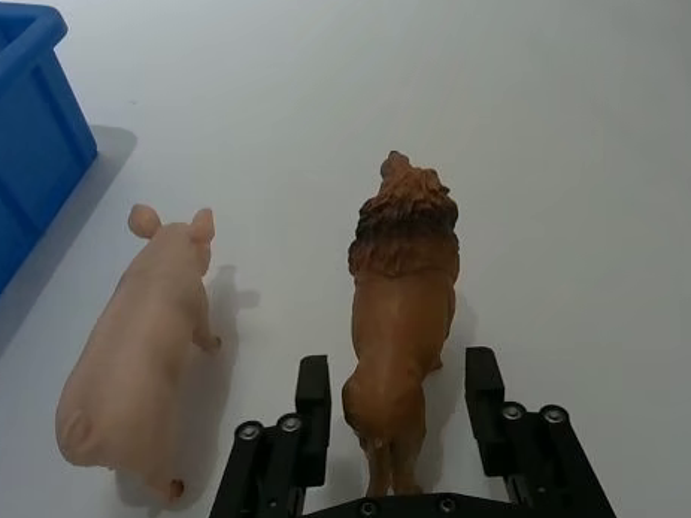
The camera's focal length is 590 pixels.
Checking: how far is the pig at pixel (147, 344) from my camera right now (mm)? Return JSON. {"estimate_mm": 176}
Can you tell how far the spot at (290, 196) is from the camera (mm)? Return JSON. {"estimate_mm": 273}
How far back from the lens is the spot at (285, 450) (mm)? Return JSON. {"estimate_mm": 142}
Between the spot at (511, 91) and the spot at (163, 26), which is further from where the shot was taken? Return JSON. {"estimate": "spot at (163, 26)"}
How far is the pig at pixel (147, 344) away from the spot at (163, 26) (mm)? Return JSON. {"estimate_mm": 270}
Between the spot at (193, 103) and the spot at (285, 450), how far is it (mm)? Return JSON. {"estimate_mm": 234}
